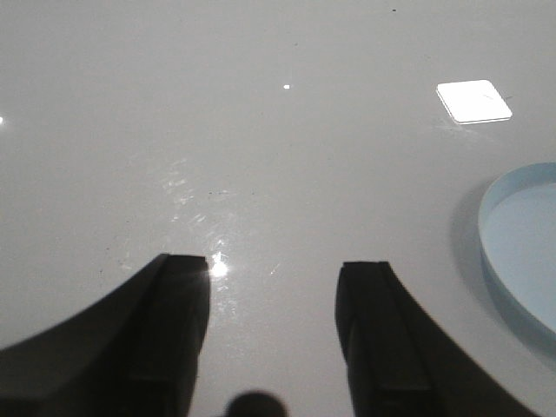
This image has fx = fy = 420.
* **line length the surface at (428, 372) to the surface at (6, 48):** 25.8 in
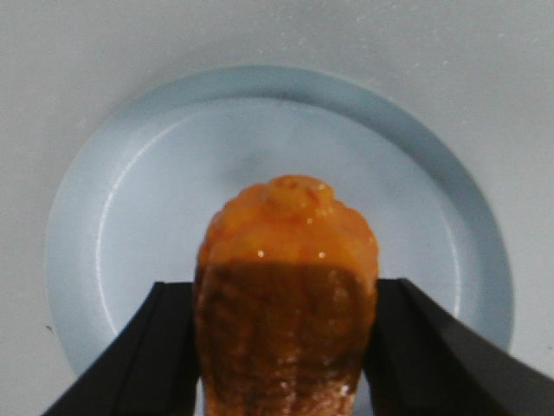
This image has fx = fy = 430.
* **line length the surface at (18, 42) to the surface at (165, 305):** 5.6 in
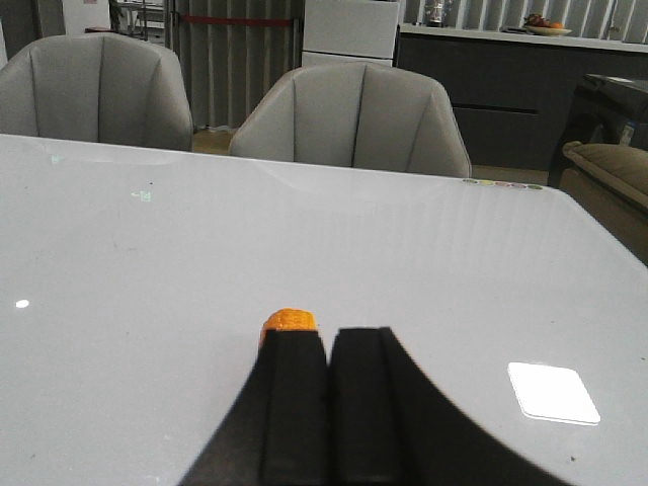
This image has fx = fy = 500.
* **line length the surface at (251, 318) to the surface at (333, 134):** 26.2 in
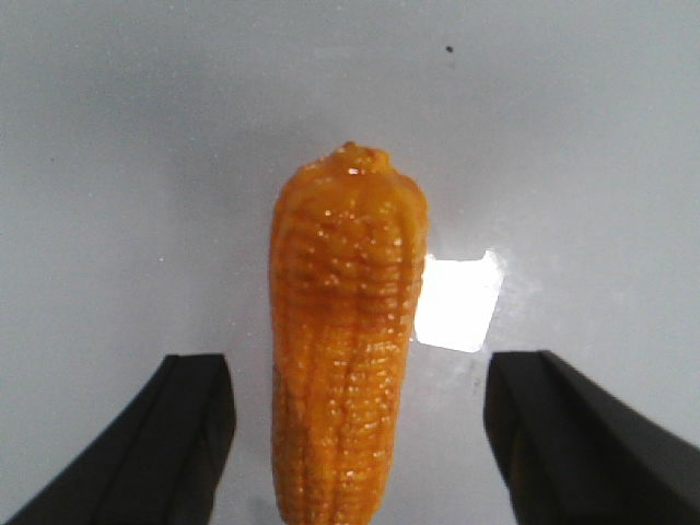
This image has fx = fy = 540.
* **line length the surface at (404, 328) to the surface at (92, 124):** 4.5 in
